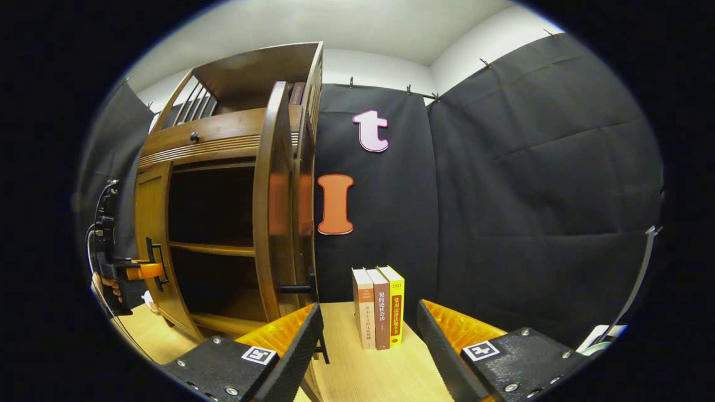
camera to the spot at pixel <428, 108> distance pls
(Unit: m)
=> 1.063 meters
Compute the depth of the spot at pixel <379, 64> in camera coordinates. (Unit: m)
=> 1.439 meters
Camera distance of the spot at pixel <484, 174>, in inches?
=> 28.2 inches
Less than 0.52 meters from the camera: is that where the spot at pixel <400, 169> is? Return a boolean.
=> false
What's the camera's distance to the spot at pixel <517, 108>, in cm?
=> 50.3 centimeters
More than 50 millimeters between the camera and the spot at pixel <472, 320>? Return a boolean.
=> true
